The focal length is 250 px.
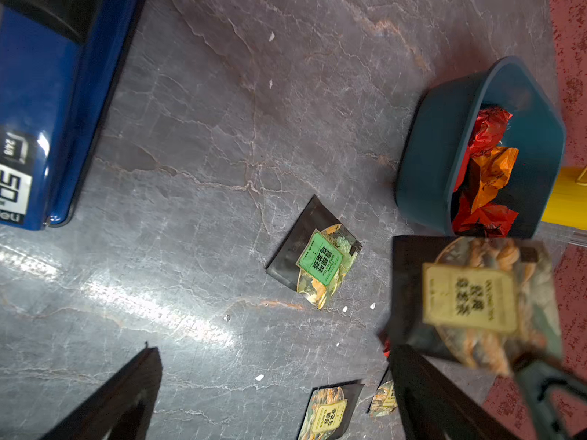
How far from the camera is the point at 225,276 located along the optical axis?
0.661 feet

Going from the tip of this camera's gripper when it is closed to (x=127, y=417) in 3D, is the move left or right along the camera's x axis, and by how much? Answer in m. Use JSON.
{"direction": "left", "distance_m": 0.046}

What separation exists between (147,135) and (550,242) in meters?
0.851

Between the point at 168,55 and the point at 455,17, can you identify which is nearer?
the point at 168,55

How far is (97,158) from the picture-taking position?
139 millimetres

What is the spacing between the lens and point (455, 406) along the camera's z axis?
67mm

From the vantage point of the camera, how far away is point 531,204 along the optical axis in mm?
366

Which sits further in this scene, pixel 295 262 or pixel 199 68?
pixel 295 262

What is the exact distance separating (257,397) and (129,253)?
0.189 meters

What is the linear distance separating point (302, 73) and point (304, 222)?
116 mm

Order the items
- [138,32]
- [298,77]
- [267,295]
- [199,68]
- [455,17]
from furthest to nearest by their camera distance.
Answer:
1. [455,17]
2. [267,295]
3. [298,77]
4. [199,68]
5. [138,32]

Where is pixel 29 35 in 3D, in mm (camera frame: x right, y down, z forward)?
(-97, -64, 83)

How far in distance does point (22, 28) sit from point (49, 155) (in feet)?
0.141

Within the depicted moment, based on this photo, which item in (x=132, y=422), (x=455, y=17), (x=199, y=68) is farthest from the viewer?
(x=455, y=17)

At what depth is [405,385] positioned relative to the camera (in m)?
0.089

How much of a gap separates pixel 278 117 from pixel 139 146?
102 millimetres

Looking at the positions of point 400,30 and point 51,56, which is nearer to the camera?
point 51,56

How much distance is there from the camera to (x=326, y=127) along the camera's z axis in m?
0.222

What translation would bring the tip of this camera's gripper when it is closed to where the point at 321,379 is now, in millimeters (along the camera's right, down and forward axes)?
(39, 128, 203)

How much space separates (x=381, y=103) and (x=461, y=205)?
0.177 metres

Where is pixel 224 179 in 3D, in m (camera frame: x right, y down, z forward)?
(-0.053, -0.029, 0.183)

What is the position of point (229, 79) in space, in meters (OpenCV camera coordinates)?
(-0.045, -0.092, 0.169)

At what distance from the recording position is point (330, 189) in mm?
240

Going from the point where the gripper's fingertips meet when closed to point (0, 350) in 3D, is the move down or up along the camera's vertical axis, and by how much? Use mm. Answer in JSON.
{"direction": "down", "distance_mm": 22}

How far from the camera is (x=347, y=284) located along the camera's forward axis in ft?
0.934

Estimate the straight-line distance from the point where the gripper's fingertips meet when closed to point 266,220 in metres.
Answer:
0.127

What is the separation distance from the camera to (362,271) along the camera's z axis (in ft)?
0.961
